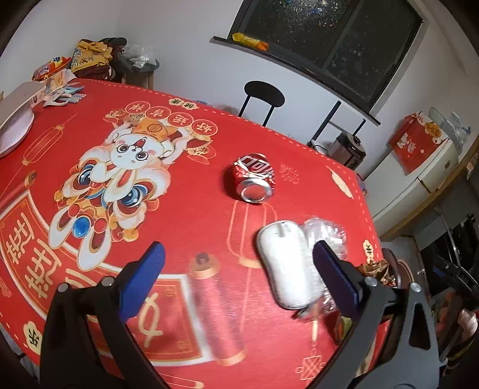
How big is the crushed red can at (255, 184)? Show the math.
Real size ≈ 10.7 cm
Edge pixels: (251, 153), (258, 204)
Size in pixels = √((258 - 251)² + (204 - 153)²) = 51 px
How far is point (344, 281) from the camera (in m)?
0.073
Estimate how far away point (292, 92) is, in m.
1.196
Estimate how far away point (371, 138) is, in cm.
142.8
